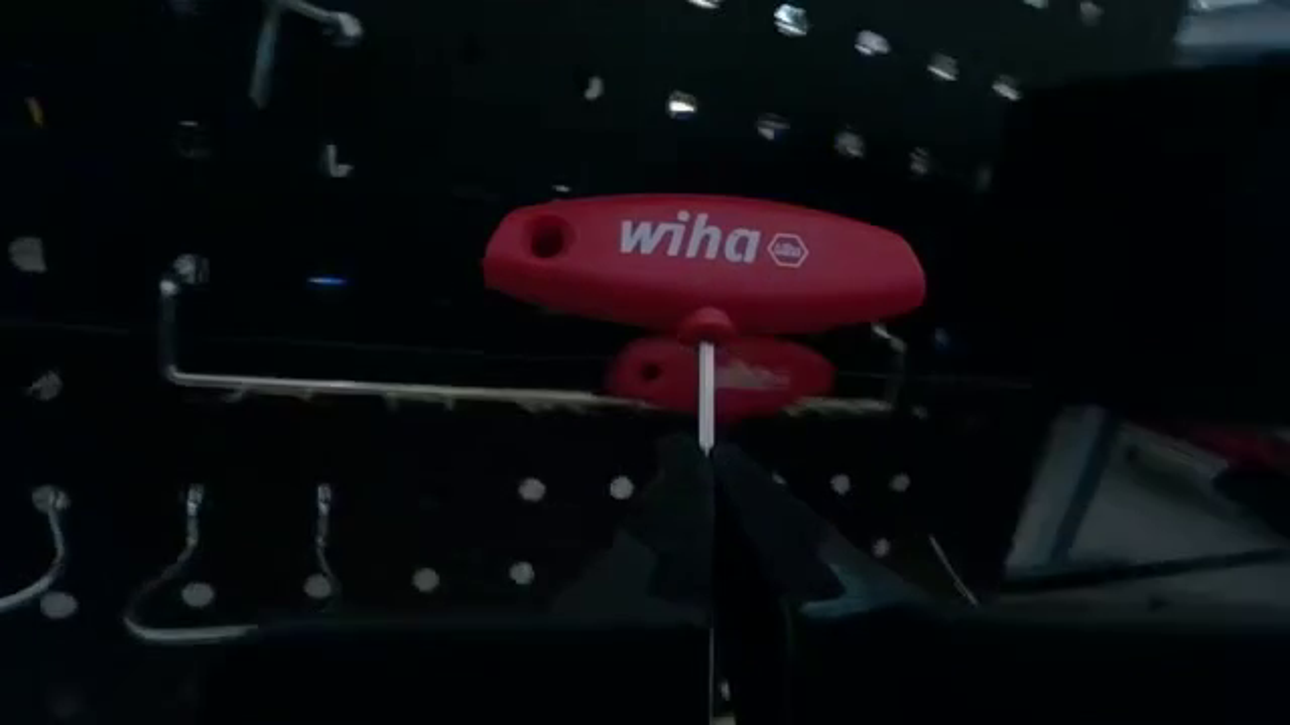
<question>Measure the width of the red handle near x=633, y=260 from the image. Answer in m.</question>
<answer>Just about 0.020 metres.</answer>
